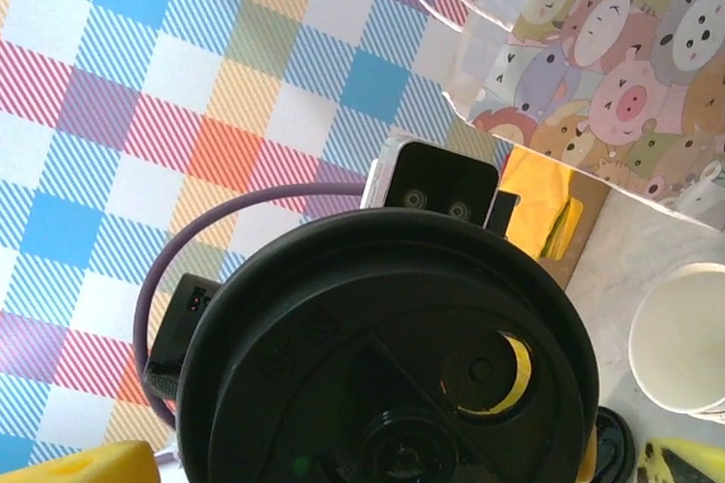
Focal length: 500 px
To tow the bag at 652,81 further from the centre of the photo, which side of it should the rope be tied to, right or left? Return JSON. Answer: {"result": "right"}
To get the black lid at 350,358 sharp after focusing on the cup at 707,344, would the focus have to move closer in? Return JSON. Answer: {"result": "yes"}
If a cloth were dragged sideways across the view toward the left, which would be the final one it met, the cup at 707,344 or the black lid at 350,358? Return JSON. Answer: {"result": "the black lid"}
Which statement about distance from the camera is false: the black lid at 350,358 is nearer or the cup at 707,344 is nearer? Return JSON. Answer: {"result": "the cup is nearer"}
If the black lid at 350,358 and the cup at 707,344 got mixed up and traded places, where would the cup at 707,344 sit relative to the black lid at 350,358 afterward, left or right? Return JSON. Answer: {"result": "left"}
Which side of the bag at 652,81 do I nudge, left or right, so it ends up farther from the middle of the image? Return JSON. Answer: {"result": "left"}
